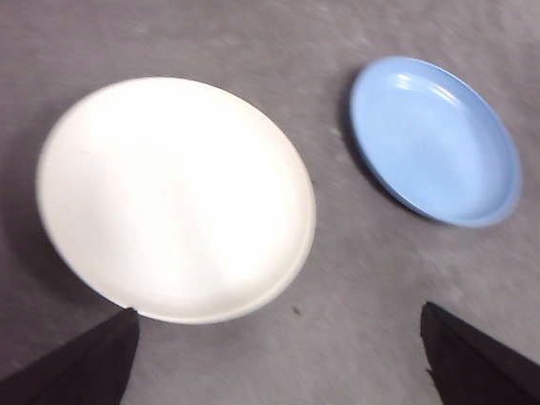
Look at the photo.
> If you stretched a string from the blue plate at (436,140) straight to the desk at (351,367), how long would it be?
Measured point to point, the blue plate at (436,140) and the desk at (351,367) are 27.1 centimeters apart.
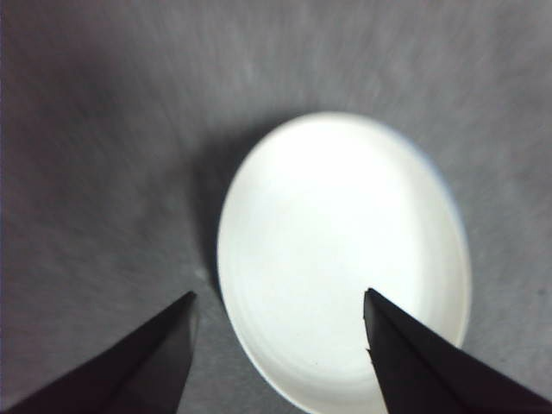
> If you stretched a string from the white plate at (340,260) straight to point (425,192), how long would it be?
Measured point to point, the white plate at (340,260) and point (425,192) are 9.2 centimeters apart.
